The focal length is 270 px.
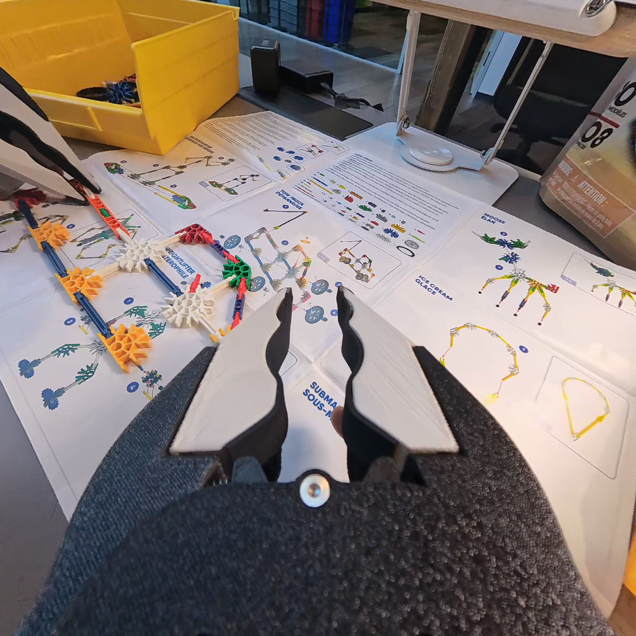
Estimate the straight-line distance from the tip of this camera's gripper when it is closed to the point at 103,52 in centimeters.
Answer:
59.1

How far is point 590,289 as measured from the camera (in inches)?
9.70

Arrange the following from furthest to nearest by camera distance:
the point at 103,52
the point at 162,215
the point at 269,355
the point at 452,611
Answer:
the point at 103,52 → the point at 162,215 → the point at 269,355 → the point at 452,611

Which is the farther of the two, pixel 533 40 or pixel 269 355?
pixel 533 40

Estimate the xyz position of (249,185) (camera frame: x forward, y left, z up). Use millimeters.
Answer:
(312, 80, 156)

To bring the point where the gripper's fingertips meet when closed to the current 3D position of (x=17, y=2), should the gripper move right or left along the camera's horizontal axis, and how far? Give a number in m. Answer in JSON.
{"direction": "left", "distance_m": 0.357}

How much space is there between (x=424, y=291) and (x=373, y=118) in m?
0.405

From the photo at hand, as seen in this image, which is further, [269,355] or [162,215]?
[162,215]

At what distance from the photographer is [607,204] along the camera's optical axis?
28.0cm

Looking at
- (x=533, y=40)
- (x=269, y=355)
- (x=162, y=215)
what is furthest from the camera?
(x=533, y=40)

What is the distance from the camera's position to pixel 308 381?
0.594 ft

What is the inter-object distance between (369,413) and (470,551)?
3.2 centimetres

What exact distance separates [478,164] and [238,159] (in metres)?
0.332

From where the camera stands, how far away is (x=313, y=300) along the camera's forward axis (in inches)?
8.77

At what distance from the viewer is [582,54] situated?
1366 millimetres

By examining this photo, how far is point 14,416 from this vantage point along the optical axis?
155mm

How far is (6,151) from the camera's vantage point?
223mm

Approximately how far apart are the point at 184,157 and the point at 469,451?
0.417 meters

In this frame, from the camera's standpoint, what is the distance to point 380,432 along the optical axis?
0.219ft

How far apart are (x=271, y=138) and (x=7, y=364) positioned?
14.91 inches

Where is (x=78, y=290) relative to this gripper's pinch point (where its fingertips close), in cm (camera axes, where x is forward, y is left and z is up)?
(5.1, 18.3, 0.7)

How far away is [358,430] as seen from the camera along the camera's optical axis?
0.072 m

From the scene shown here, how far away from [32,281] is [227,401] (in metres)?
0.248

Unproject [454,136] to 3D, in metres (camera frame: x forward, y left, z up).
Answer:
(2.165, -1.106, 1.474)

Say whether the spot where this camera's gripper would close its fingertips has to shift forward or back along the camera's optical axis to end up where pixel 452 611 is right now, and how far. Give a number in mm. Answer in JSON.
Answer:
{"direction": "back", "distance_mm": 114}

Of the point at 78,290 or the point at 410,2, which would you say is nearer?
the point at 78,290

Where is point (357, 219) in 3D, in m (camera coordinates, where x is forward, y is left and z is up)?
(0.294, -0.044, 0.109)
